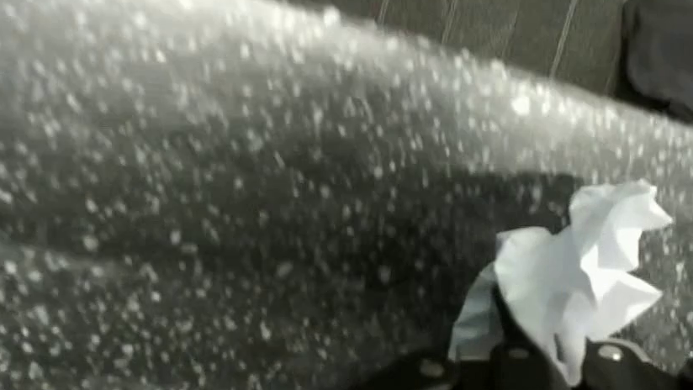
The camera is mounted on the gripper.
Of point (685, 114) and the crumpled white paper tissue at (583, 271), the one sitting further away is point (685, 114).
Relative to the camera, point (36, 173) sits at a depth of 15.9cm.
From the viewpoint of this photo, point (307, 93) is 16.2cm away.
